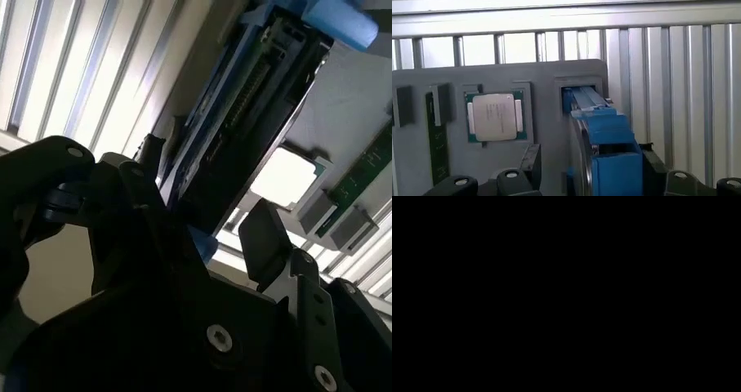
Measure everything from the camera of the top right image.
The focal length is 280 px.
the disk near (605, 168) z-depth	10.8 cm.
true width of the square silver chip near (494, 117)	3.8 cm.
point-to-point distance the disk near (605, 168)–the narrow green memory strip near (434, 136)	18.9 cm.
